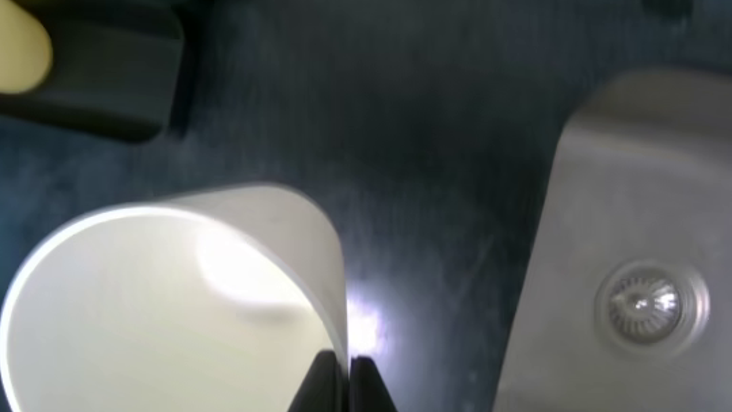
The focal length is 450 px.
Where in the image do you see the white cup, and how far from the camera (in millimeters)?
(160, 334), 132 millimeters

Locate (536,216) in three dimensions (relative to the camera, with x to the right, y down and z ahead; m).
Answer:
(0.117, 0.007, 0.313)

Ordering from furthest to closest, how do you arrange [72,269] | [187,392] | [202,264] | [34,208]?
[34,208] > [202,264] > [187,392] > [72,269]

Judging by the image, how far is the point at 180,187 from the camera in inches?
12.18

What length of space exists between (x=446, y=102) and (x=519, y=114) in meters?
0.051

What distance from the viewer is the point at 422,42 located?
31.1 cm

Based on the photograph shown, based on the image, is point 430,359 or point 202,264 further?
point 430,359

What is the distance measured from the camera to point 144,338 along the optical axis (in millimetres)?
128

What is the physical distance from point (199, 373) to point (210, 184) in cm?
19.9

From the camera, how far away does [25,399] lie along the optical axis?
98 millimetres

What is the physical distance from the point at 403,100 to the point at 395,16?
57 mm

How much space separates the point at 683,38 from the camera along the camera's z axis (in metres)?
0.314

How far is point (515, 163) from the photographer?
1.025 ft

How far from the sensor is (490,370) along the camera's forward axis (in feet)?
1.029

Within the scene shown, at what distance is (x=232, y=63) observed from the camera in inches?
12.13

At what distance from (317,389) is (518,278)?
0.262 m

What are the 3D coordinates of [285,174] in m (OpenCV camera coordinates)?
(-0.057, -0.022, 0.310)

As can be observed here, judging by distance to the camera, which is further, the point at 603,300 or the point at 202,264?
the point at 603,300
